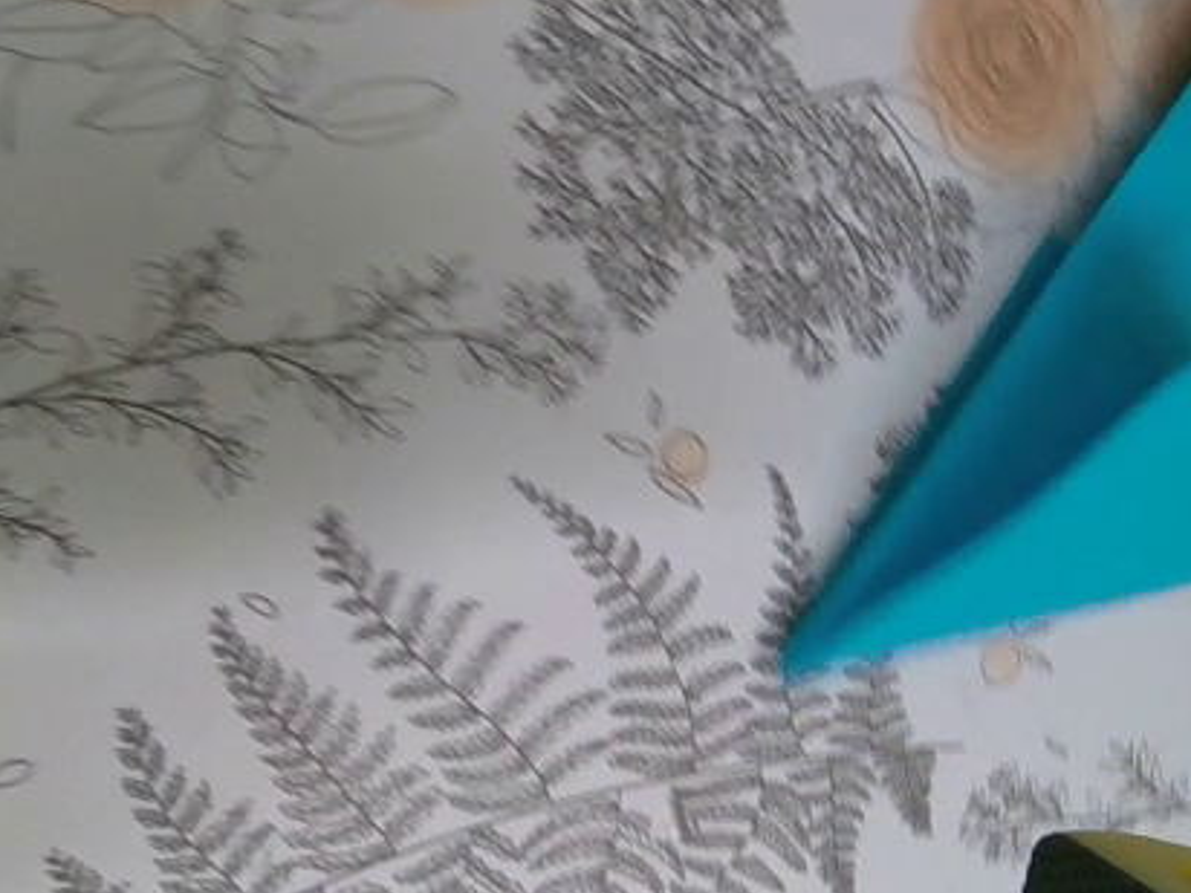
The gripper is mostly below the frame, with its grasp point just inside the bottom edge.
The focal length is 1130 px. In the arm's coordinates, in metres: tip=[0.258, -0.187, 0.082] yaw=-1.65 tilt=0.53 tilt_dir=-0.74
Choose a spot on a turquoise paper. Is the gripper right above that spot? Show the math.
Turquoise paper: at (1157, 426)
Going straight down, the gripper lands at: (316, 704)
Offset right in the picture ≈ 0.126 m
Offset up in the picture ≈ 0.038 m
Picture right, in the arm's axes = (cos(yaw), sin(yaw)) = (cos(-1.65), sin(-1.65)) = (-0.079, -0.997)
Picture up, in the arm's axes = (-sin(yaw), cos(yaw)) = (0.997, -0.079)
Move = offset right · picture right + offset up · picture up = 0.126 · (-0.079, -0.997) + 0.038 · (0.997, -0.079) = (0.028, -0.129) m
Goal = tip + move = (0.258, -0.187) + (0.028, -0.129) = (0.286, -0.316) m
Distance to move = √(0.028² + (-0.129)²) = 0.132 m
Lined up (within 0.02 m)? 0.132 ≥ 0.02, so no
